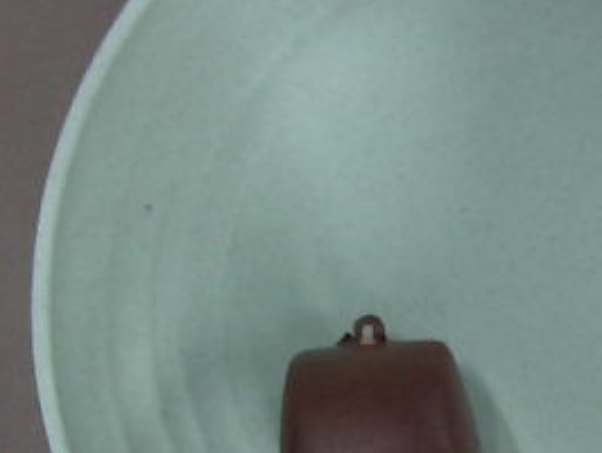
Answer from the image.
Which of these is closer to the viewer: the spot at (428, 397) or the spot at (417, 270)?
The spot at (428, 397).
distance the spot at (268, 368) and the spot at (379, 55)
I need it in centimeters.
Looks like 7 centimeters.
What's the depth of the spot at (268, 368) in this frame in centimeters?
Looks like 22 centimeters.
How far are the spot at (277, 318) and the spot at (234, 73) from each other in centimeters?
I get 5 centimeters.
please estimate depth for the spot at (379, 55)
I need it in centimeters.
The spot at (379, 55) sits about 21 centimeters away.
